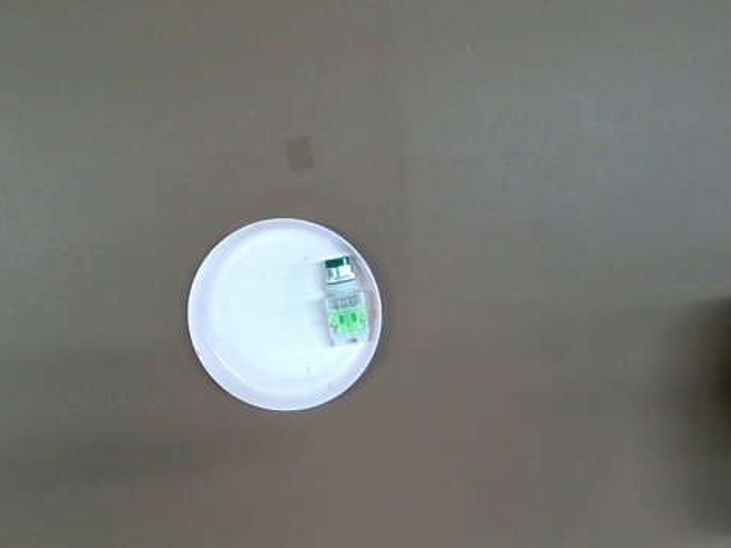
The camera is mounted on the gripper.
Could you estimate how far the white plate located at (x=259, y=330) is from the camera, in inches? 23.3 inches
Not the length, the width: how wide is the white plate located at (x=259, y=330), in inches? 7.3 inches
